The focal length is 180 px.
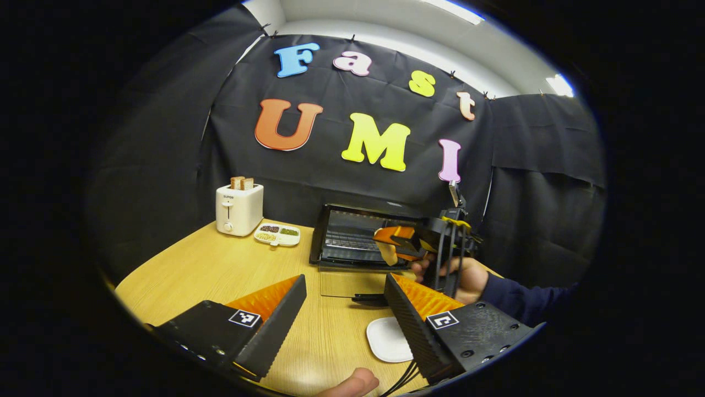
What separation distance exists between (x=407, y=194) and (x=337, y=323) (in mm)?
761

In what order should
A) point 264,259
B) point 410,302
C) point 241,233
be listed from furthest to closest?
1. point 241,233
2. point 264,259
3. point 410,302

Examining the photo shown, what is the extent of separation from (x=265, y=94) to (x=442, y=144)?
0.981m

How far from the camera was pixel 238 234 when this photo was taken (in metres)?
0.450

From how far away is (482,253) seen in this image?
0.895 m

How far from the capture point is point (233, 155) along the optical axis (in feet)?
2.059

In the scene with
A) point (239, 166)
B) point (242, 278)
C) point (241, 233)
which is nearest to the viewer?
point (242, 278)

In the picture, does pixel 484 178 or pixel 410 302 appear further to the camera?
pixel 484 178

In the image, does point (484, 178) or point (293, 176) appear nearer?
point (293, 176)

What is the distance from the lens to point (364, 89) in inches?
29.91

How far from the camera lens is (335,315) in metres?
0.257

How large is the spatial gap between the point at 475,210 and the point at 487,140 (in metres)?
0.580

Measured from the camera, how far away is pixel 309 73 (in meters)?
0.672

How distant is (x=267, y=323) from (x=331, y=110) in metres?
0.901

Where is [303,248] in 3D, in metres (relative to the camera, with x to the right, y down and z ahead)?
(-0.144, 0.158, 0.509)

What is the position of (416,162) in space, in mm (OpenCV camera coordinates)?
(348, -241, 855)

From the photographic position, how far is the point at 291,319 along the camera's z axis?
91mm

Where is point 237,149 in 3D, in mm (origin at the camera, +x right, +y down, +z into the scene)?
(-499, -268, 632)

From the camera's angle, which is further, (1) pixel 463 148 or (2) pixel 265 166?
(1) pixel 463 148

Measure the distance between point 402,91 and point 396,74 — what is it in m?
0.149

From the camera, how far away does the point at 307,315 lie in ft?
0.783

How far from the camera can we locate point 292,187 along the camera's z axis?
2.435 feet

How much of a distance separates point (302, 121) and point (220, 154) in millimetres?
421
